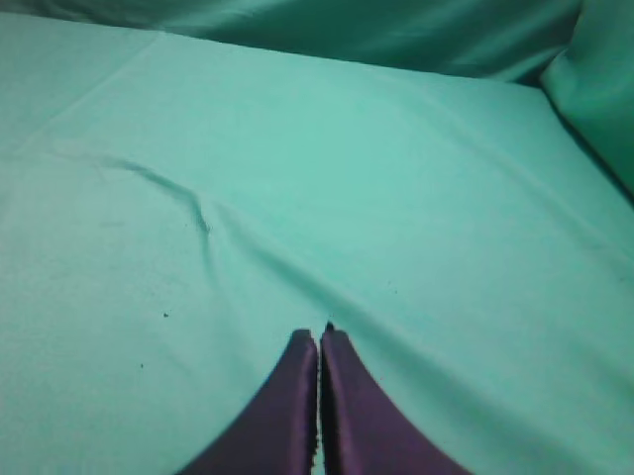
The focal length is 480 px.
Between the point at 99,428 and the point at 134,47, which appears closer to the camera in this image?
the point at 99,428

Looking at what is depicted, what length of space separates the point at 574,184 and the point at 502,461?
29.3 cm

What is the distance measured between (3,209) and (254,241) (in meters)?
0.18

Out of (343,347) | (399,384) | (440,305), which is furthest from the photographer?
(440,305)

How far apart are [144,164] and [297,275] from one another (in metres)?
0.18

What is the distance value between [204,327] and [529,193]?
0.30 metres

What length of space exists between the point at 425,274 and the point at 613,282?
0.433ft

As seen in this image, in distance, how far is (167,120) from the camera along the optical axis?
487mm

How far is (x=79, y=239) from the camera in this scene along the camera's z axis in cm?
33.6

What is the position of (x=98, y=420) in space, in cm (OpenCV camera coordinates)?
(-10.7, 9.7, 23.7)

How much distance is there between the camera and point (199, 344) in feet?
0.90

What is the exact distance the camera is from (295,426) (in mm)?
75

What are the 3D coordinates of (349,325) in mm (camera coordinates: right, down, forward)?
(18, 64, 295)

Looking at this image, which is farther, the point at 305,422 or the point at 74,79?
the point at 74,79

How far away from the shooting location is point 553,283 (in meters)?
0.34

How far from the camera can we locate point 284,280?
0.32 metres

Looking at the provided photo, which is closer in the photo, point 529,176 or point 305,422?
point 305,422

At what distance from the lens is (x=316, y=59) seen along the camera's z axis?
0.66 meters

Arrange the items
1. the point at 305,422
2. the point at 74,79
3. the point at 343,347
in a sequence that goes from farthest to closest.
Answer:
the point at 74,79
the point at 343,347
the point at 305,422

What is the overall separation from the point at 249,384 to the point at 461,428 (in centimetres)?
11.1

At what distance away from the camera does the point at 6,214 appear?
0.35 metres

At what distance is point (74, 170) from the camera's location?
402 mm

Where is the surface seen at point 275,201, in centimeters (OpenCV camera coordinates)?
(-3.5, -1.5, 39.2)
